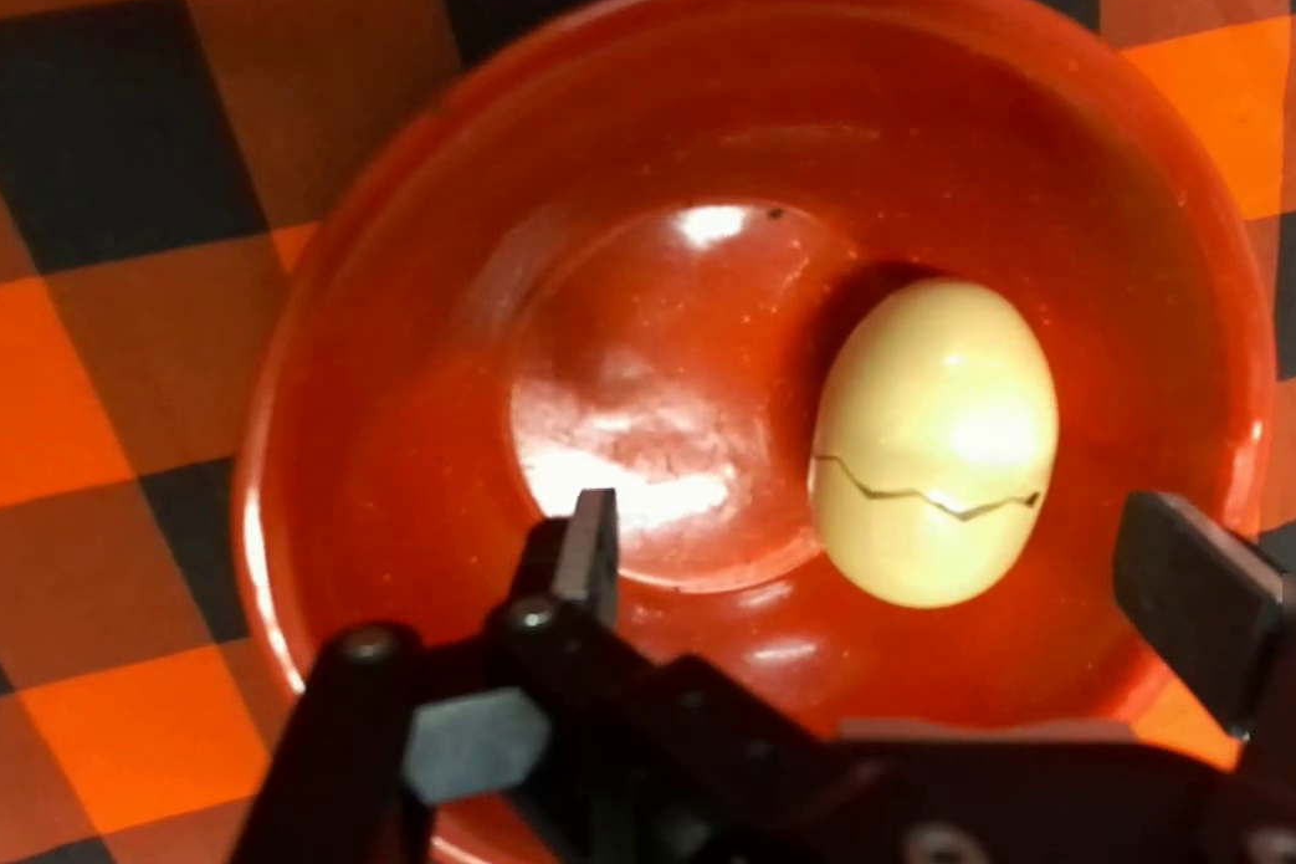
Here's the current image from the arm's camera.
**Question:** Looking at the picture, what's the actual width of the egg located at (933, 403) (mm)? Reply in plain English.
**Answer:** From the image, the width of the egg located at (933, 403) is estimated at 44 millimetres.

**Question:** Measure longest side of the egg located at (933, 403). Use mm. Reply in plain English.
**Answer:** The longest side of the egg located at (933, 403) is approximately 62 millimetres.

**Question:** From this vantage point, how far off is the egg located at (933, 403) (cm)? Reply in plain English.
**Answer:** The distance from the camera to the egg located at (933, 403) is 16.0 centimetres.

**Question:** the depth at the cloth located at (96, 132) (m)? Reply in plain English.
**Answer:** The camera is separated from the cloth located at (96, 132) by 0.157 metres.

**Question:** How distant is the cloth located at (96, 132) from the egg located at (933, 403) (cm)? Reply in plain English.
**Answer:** As the crow flies, the egg located at (933, 403) to the cloth located at (96, 132) is 15.2 centimetres.

